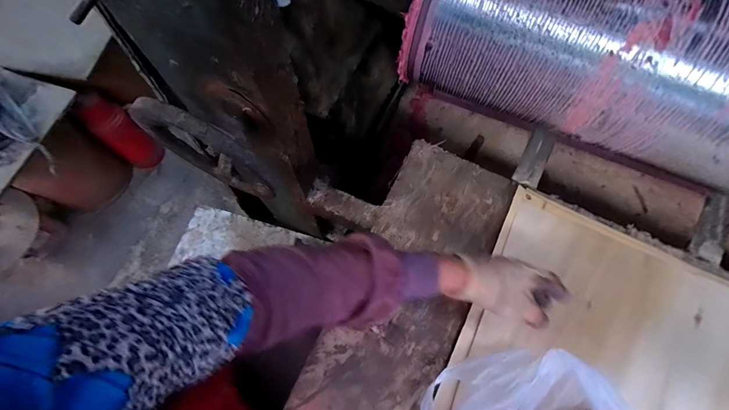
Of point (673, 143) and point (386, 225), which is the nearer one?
point (673, 143)

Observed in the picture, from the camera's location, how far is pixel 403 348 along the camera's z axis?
1.574 ft

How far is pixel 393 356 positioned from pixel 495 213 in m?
0.283

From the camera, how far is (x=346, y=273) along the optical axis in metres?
0.308

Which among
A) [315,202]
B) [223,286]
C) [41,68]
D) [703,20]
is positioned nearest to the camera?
[223,286]

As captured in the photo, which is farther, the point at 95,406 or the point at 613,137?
the point at 613,137

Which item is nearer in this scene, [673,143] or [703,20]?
[703,20]

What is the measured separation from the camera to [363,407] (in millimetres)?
455

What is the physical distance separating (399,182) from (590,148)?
710 mm

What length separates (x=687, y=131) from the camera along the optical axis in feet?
1.144

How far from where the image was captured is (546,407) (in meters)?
0.401

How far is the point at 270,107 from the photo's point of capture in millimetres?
373

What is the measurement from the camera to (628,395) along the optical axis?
452 millimetres

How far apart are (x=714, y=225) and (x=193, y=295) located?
782 millimetres

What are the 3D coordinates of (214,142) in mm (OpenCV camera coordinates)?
(-136, -57, 295)

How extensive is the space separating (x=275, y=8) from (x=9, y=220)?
1.592m

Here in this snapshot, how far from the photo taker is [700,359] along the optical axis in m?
0.472

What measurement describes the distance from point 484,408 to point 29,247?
175.4cm

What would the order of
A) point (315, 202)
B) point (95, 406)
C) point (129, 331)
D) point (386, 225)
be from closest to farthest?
point (95, 406)
point (129, 331)
point (386, 225)
point (315, 202)

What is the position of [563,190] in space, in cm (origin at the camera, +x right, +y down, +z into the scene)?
(58.3, -4.3, 94.9)

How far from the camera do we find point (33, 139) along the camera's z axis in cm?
106.2

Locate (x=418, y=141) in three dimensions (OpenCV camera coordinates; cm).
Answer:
(9.9, -11.5, 58.9)

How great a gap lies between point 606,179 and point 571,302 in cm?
62.7
